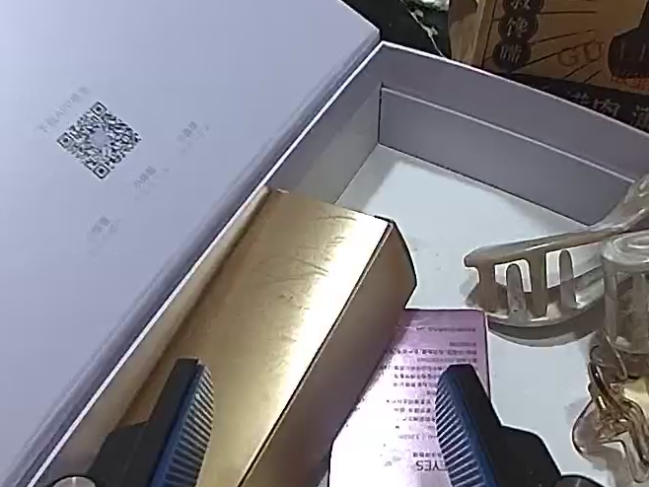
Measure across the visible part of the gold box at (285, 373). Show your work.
True span ≈ 5.5 cm
Edge pixels: (188, 314), (350, 412)
Span in pixels = sqrt((350 - 188)^2 + (412 - 314)^2) = 189 px
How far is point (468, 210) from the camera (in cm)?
24.4
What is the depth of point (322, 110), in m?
0.206
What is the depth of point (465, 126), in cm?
23.6
